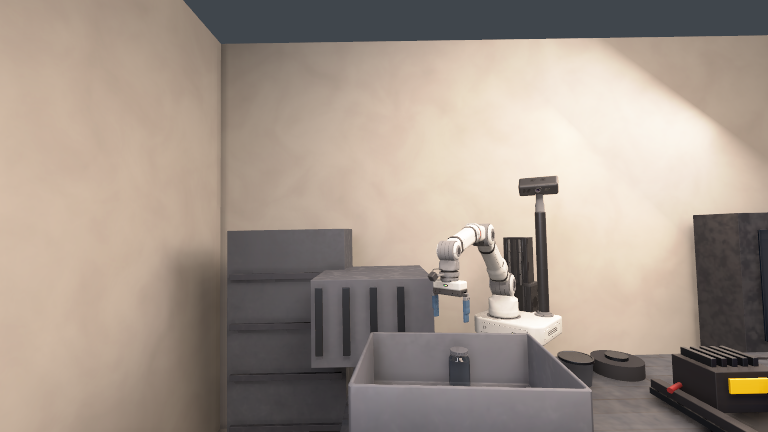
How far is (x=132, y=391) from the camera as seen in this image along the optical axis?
4.751ft

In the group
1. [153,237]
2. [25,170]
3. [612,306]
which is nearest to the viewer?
[25,170]

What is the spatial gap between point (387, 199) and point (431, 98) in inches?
30.04

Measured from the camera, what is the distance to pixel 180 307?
1801 mm

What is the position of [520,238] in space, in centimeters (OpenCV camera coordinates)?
(74.1, 12.2, 181.3)

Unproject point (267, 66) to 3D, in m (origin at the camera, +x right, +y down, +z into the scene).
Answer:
(-0.806, -1.034, 2.311)

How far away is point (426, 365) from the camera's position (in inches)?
46.46

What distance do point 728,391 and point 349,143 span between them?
2.06 m

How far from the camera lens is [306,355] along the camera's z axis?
66.41 inches

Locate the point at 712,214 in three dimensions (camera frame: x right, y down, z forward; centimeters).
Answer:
(204.3, -0.9, 207.7)

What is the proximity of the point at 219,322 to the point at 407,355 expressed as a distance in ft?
5.20

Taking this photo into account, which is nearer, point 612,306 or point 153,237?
point 153,237

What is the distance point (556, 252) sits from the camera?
2264 mm

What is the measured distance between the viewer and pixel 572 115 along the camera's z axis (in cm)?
230.6

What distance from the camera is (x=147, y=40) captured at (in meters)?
1.58

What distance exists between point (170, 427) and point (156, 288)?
28.77 inches

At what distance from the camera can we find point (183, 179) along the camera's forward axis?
1.85 meters

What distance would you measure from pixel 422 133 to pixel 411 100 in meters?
0.24

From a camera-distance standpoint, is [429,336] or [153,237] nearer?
[429,336]

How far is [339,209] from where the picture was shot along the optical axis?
2270mm

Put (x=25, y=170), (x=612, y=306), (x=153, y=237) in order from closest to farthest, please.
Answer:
(x=25, y=170), (x=153, y=237), (x=612, y=306)

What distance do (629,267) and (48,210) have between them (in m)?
3.02

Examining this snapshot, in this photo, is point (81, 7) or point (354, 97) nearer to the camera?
point (81, 7)
